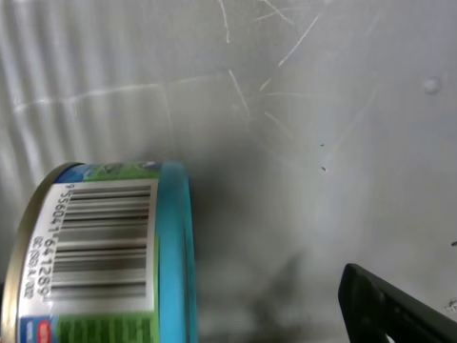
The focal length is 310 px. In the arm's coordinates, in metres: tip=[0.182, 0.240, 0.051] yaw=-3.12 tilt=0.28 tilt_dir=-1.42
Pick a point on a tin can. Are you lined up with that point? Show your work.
Tin can: at (99, 287)
Where the gripper would land: (197, 235)
Error right in the image ≈ -0.019 m
Error up in the image ≈ 0.015 m (measured parallel to the ground, though from here the point appears below the landing spot)
Image right, in the arm's axes = (cos(yaw), sin(yaw)) = (cos(-3.12), sin(-3.12)) = (-1.000, -0.022)
Image up, in the arm's axes = (-sin(yaw), cos(yaw)) = (0.022, -1.000)
Move = error right · image right + error up · image up = -0.019 · (-1.000, -0.022) + 0.015 · (0.022, -1.000) = (0.019, -0.015) m
New position = tip + move = (0.182, 0.240) + (0.019, -0.015) = (0.201, 0.225) m
Distance to move = √(0.019² + (-0.015)²) = 0.024 m
Lined up (within 0.02 m)? 0.024 ≥ 0.02, so no
